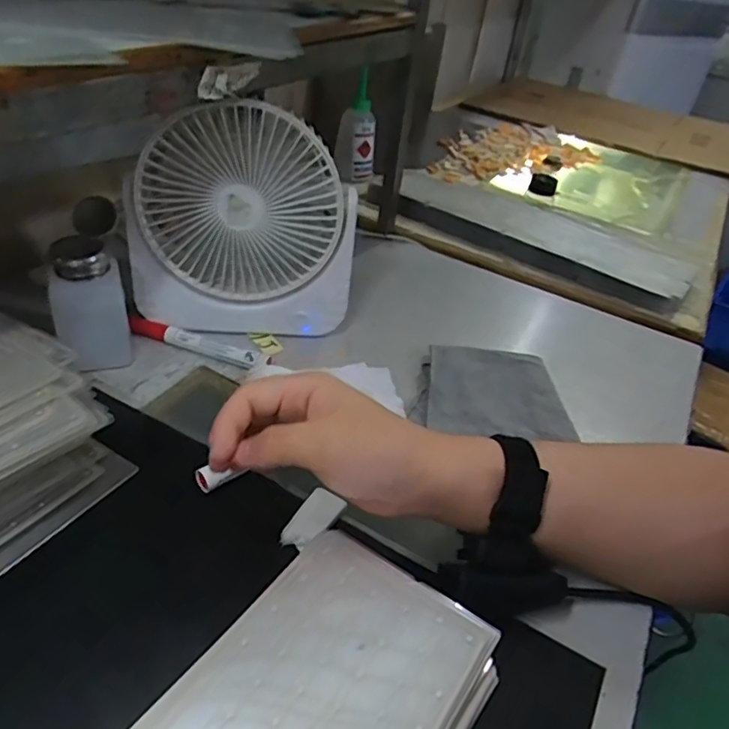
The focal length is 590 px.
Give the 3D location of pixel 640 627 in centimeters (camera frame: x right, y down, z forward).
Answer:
(16.7, 16.0, 35.7)

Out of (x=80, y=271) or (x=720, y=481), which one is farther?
(x=80, y=271)

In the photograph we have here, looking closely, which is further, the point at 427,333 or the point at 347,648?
the point at 427,333

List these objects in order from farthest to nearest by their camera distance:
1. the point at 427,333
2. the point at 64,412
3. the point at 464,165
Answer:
the point at 464,165 > the point at 427,333 > the point at 64,412

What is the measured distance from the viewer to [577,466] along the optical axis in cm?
36.0

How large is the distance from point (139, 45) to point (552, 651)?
0.418 metres

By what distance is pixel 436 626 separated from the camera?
316 mm

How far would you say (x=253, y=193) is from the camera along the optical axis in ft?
1.556

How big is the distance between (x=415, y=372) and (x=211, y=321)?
0.194 metres

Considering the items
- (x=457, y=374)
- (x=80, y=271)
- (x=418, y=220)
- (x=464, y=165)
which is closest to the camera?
(x=80, y=271)

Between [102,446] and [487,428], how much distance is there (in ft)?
0.965

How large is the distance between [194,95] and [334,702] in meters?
0.359

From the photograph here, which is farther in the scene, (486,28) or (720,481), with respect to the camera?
(486,28)

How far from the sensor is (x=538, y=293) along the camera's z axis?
2.269ft

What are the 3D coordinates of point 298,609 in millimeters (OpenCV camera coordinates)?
(-36, 134, 321)

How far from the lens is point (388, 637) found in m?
0.313

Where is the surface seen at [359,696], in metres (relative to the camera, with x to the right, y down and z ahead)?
(-0.002, 0.163, 0.290)

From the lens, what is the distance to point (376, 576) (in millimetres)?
339

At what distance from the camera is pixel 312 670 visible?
0.978ft

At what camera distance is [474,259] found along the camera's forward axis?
76.5 centimetres

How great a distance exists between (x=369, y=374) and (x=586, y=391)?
0.693 feet

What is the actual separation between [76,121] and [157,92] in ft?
0.201

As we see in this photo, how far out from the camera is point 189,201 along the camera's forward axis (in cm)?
48.0
